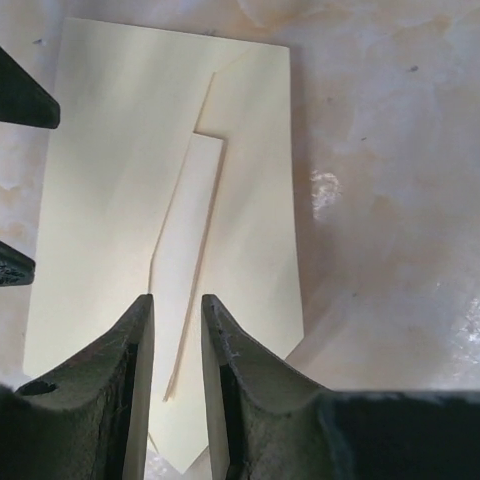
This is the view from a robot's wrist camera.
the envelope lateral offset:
0.7cm to the left
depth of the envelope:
21.9cm
